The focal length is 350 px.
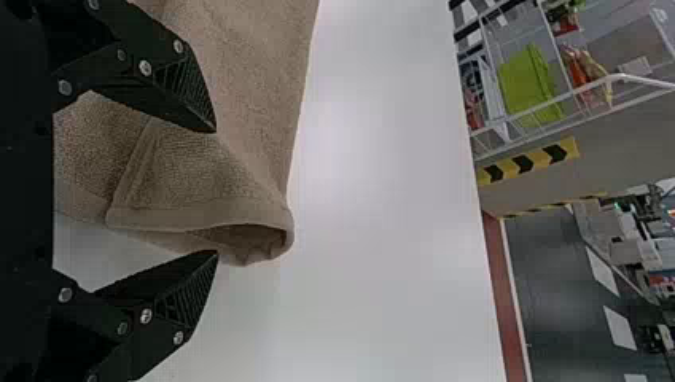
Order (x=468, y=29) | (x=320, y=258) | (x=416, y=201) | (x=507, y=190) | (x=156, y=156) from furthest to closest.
(x=507, y=190), (x=468, y=29), (x=416, y=201), (x=320, y=258), (x=156, y=156)

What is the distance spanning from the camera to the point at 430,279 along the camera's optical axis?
1.409ft

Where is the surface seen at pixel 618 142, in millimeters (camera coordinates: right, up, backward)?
(1567, 269, -1946)

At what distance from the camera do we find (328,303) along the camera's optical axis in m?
0.301

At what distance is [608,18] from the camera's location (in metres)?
2.001

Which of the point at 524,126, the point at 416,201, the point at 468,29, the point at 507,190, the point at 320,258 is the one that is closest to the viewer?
the point at 320,258

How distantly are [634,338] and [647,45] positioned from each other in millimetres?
6370

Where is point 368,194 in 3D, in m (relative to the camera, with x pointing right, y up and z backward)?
(0.029, -0.006, -0.389)

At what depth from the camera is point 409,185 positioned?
1.515 feet

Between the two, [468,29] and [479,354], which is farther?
[468,29]

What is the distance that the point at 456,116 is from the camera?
0.668 m

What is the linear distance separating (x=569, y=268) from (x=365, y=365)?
5.013 meters

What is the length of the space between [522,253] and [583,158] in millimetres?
1444

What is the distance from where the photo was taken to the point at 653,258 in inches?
322.84

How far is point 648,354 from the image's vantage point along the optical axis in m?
6.447

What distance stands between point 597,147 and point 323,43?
7.196 ft

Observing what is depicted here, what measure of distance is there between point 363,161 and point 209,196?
8.83 inches

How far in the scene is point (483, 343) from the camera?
1.573 ft

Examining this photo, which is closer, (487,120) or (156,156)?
(156,156)

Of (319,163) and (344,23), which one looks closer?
(319,163)

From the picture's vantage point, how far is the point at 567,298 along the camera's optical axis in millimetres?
3901

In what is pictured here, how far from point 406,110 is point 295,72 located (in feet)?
0.777

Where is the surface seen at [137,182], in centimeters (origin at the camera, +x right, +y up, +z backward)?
(-12.3, 0.4, -20.5)
